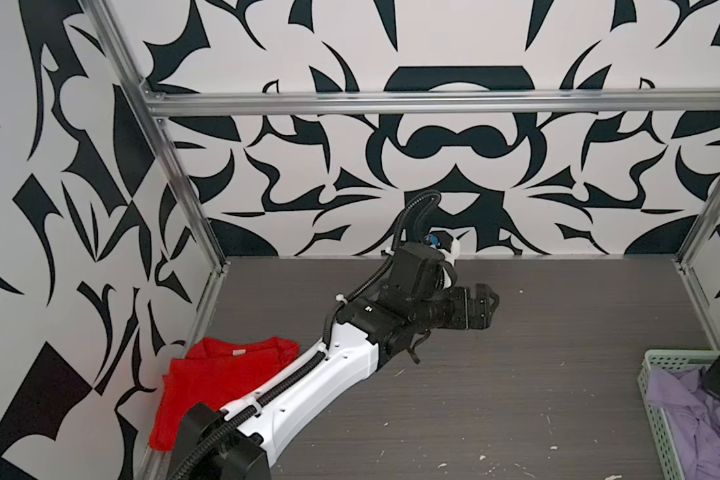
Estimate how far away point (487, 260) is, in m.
1.272
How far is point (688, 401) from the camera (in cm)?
88.2
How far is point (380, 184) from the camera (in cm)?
113.1
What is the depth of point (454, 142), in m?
1.038
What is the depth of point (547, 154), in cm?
107.6
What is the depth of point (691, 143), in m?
1.044
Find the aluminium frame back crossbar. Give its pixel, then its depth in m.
(162, 106), 0.953 m
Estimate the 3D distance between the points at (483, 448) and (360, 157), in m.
0.657
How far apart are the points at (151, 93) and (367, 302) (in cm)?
68.9
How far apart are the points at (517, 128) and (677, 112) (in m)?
0.317
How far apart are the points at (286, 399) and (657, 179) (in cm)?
98.5
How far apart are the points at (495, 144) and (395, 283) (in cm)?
55.1
